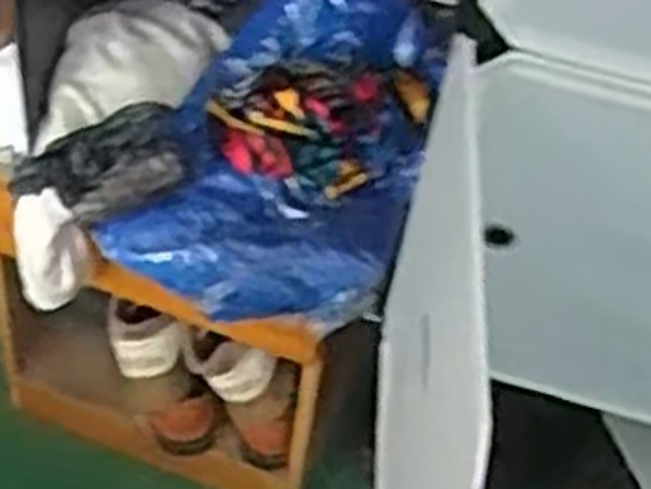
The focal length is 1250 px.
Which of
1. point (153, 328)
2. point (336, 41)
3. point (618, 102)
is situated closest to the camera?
point (618, 102)

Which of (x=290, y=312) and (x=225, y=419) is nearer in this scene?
(x=290, y=312)

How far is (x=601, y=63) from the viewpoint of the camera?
83.6 cm

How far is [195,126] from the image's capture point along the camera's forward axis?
45.65 inches

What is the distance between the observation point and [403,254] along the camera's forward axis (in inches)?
40.79

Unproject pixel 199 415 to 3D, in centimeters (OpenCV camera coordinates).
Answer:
(-15.2, 20.7, 149.1)

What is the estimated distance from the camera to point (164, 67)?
3.960ft

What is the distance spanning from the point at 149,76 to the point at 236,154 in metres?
0.127

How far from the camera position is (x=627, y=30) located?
81.1cm

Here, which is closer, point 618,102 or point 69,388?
point 618,102

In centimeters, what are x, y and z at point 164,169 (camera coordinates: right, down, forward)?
(-13.8, -6.4, 106.6)

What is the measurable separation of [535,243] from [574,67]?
0.176 meters

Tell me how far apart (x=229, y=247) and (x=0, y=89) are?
303mm

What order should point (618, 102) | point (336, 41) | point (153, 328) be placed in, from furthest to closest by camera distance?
point (153, 328), point (336, 41), point (618, 102)

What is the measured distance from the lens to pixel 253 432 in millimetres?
1496

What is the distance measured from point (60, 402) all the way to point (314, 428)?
0.320 metres

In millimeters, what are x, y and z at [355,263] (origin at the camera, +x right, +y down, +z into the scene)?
(25, 17, 1074)

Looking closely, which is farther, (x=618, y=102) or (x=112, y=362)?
(x=112, y=362)

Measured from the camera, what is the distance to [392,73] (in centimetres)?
116.9

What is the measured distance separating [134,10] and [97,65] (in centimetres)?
8.2

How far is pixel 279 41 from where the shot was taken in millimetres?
1173

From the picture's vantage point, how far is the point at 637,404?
1084 mm

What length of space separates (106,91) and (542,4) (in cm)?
47.0
